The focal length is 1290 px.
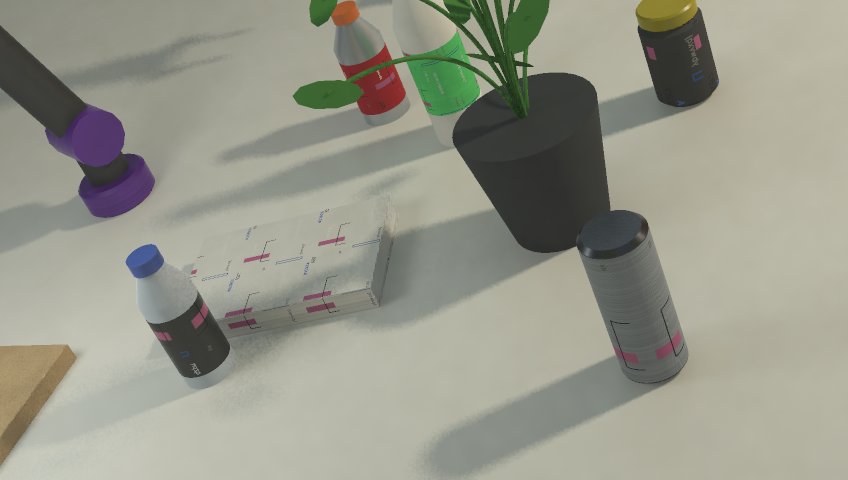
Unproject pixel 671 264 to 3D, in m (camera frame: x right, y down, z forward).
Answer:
(0.207, 0.020, 1.077)

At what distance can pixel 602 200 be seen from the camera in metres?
1.135

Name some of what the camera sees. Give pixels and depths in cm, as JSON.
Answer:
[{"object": "can", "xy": [633, 295], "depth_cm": 92.1}, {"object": "bottle", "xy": [363, 54], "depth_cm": 138.2}]

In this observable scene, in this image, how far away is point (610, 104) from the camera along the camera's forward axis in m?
1.304

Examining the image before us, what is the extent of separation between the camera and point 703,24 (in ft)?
3.989

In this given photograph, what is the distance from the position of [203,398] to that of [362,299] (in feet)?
0.551

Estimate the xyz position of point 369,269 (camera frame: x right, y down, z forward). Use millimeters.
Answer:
(-50, 27, 1181)

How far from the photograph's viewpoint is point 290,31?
1721 mm

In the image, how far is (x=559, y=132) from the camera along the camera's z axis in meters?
1.073

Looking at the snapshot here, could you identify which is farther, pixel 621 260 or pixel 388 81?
pixel 388 81

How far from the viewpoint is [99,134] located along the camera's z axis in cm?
143.8

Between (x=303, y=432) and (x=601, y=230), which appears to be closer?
(x=601, y=230)

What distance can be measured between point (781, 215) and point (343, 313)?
39.7 cm

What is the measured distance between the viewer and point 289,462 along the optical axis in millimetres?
1051

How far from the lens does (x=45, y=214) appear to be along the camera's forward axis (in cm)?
155.2

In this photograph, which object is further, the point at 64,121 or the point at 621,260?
the point at 64,121

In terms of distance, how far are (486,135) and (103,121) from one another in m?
0.528

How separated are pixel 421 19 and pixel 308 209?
23.6cm
